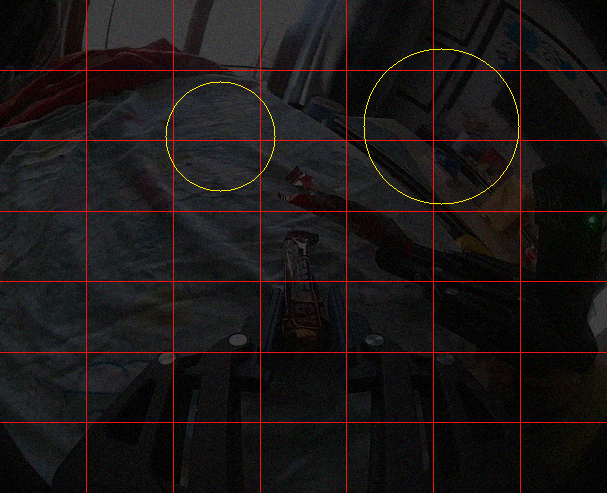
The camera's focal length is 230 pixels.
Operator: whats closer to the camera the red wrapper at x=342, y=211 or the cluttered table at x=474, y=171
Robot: the red wrapper
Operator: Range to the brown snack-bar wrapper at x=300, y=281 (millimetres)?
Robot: 120mm
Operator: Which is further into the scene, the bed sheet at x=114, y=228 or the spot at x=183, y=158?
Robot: the spot at x=183, y=158
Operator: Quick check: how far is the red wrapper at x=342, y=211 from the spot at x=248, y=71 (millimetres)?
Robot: 1930mm
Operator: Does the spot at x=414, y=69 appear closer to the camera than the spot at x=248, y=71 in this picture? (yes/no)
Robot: no
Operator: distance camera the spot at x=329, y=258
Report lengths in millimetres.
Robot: 162mm
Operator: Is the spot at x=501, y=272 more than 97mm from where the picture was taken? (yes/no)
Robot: yes
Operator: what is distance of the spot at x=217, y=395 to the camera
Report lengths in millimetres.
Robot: 51mm
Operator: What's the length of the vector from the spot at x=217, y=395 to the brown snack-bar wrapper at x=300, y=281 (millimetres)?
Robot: 76mm
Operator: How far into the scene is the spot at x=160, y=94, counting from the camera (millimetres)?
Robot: 241mm
